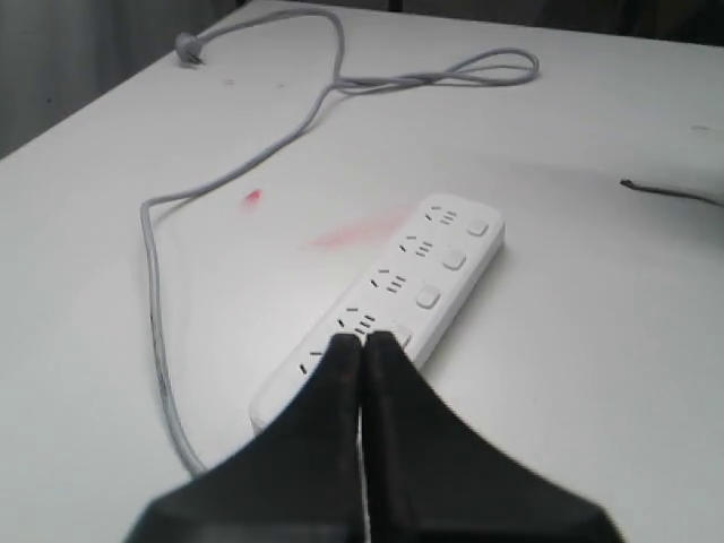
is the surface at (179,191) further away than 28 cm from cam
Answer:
yes
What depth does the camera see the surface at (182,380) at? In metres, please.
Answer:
It's roughly 0.387 m from the lens.
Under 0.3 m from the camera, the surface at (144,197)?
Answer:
no
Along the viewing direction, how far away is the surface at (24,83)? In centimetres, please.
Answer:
92.0 cm.
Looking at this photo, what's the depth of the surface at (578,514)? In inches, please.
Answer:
Somewhere near 2.2 in.
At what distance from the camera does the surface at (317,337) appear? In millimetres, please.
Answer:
I'd estimate 361 mm.
